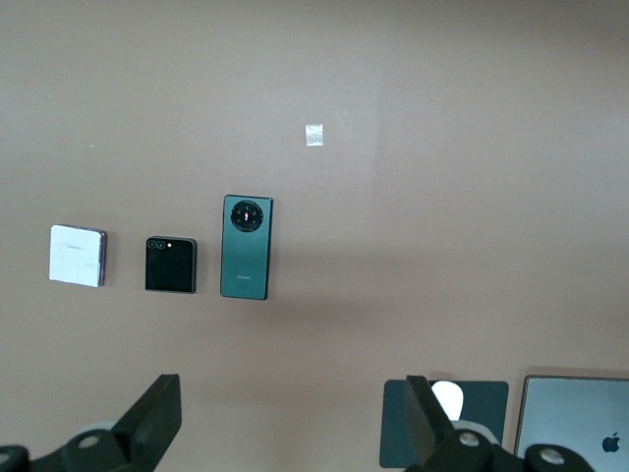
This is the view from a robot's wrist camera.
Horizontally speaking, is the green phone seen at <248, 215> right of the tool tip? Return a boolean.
false
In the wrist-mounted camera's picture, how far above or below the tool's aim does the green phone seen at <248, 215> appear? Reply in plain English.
A correction of 6.3 centimeters up.
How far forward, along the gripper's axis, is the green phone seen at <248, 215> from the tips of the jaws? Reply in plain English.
Around 40.5 centimeters forward.
